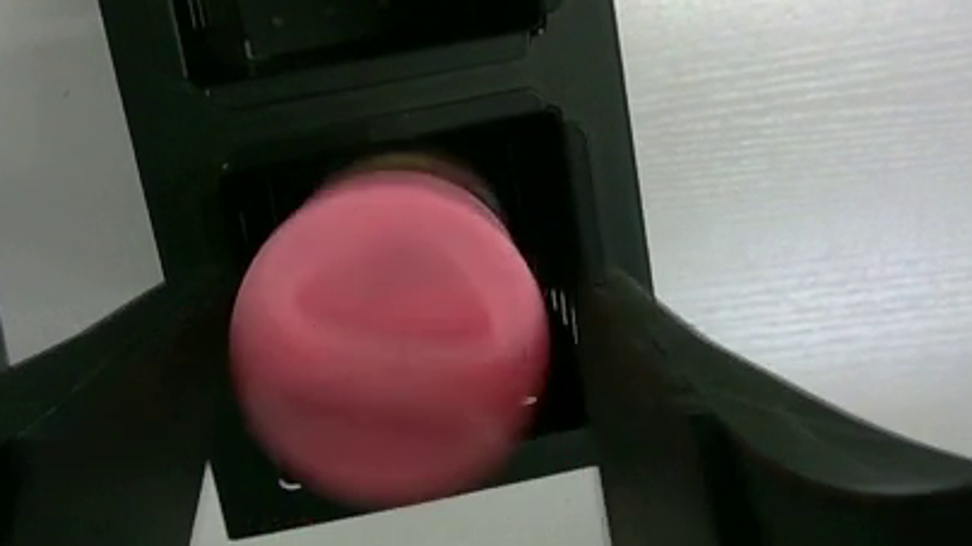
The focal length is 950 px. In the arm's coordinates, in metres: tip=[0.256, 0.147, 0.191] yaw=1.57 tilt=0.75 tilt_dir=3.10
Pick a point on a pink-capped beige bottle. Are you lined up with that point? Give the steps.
Pink-capped beige bottle: at (390, 340)
Going straight down, the gripper lands at: (397, 288)
Offset right in the image: about 0.000 m
Offset up in the image: about 0.000 m
Image right, in the arm's axes = (cos(yaw), sin(yaw)) = (cos(1.57), sin(1.57)) = (0.001, 1.000)
Image up, in the arm's axes = (-sin(yaw), cos(yaw)) = (-1.000, 0.001)
Move = offset right * image right + offset up * image up = 0.000 * (0.001, 1.000) + 0.000 * (-1.000, 0.001) = (0.000, 0.000) m
New position = tip + move = (0.256, 0.147) + (0.000, 0.000) = (0.256, 0.147) m
Distance to move = sqrt(0.000^2 + 0.000^2) = 0.000 m
Lined up (within 0.02 m)? 0.000 < 0.02, so yes
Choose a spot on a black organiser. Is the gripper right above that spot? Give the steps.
Black organiser: at (578, 51)
Going straight down, the gripper lands at: (397, 288)
Offset right in the image: about 0.039 m
Offset up in the image: about 0.037 m
Image right, in the arm's axes = (cos(yaw), sin(yaw)) = (cos(1.57), sin(1.57)) = (0.001, 1.000)
Image up, in the arm's axes = (-sin(yaw), cos(yaw)) = (-1.000, 0.001)
Move = offset right * image right + offset up * image up = 0.039 * (0.001, 1.000) + 0.037 * (-1.000, 0.001) = (-0.037, 0.039) m
New position = tip + move = (0.256, 0.147) + (-0.037, 0.039) = (0.219, 0.186) m
Distance to move = sqrt((-0.037)^2 + 0.039^2) = 0.054 m
Lined up (within 0.02 m)? 0.054 >= 0.02, so no
